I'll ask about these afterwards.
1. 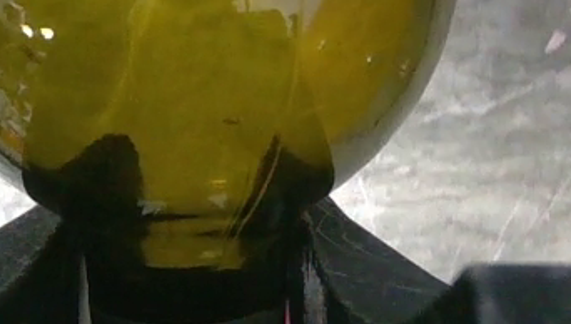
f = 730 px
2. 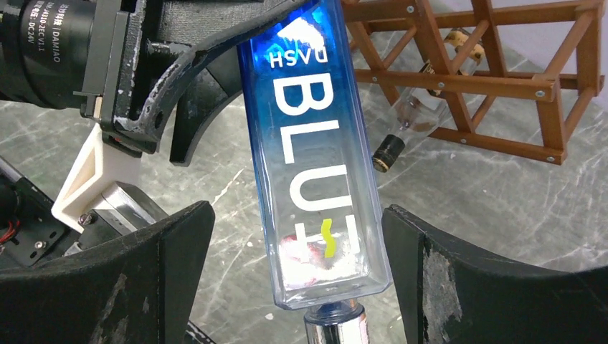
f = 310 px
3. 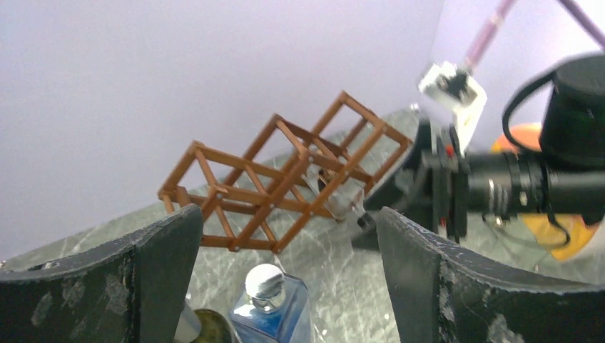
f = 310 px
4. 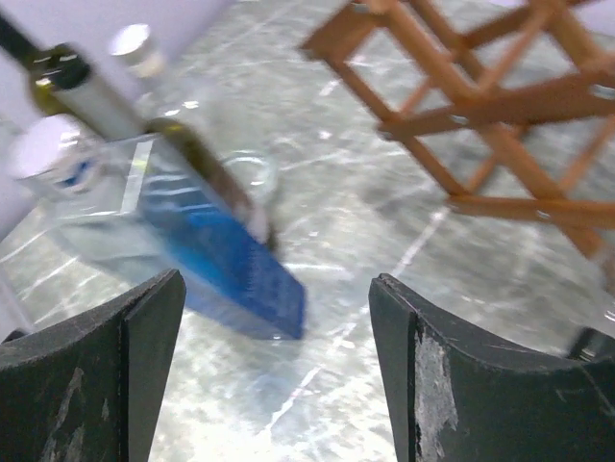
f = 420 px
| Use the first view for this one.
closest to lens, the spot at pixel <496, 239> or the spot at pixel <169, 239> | the spot at pixel <169, 239> |
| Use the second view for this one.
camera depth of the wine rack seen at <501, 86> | 320 mm |
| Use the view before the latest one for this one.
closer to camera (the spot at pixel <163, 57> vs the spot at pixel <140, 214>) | the spot at pixel <163, 57> |
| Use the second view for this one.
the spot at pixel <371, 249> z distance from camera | 150 mm |
